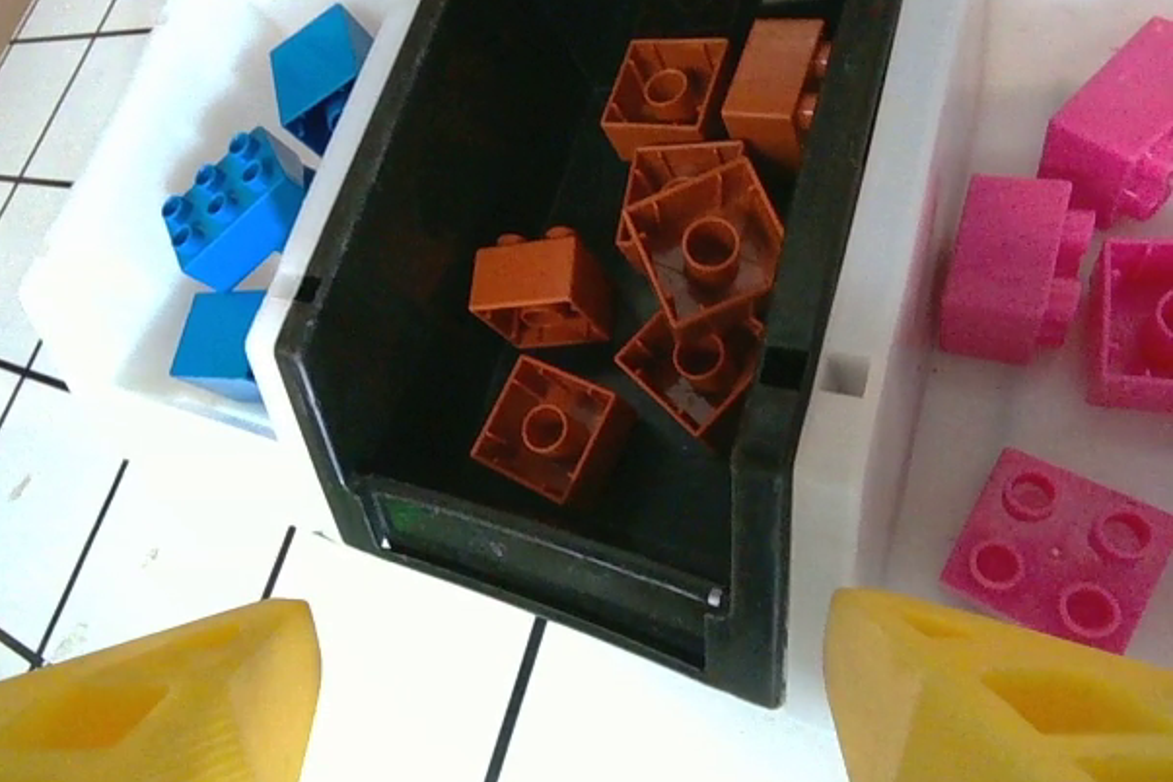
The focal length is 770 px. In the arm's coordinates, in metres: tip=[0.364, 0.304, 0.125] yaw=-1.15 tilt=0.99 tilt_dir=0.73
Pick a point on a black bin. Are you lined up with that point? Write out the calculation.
Black bin: at (512, 559)
Where the gripper would land, going straight down: (710, 668)
Offset right in the image: about -0.045 m
Offset up in the image: about 0.025 m
Image right, in the arm's axes = (cos(yaw), sin(yaw)) = (cos(-1.15), sin(-1.15)) = (0.408, -0.913)
Image up, in the arm's axes = (-sin(yaw), cos(yaw)) = (0.913, 0.408)
Move = offset right * image right + offset up * image up = -0.045 * (0.408, -0.913) + 0.025 * (0.913, 0.408) = (0.004, 0.051) m
Goal = tip + move = (0.364, 0.304) + (0.004, 0.051) = (0.368, 0.355) m
Distance to move = sqrt(0.004^2 + 0.051^2) = 0.051 m
Lined up (within 0.02 m)? 0.051 >= 0.02, so no
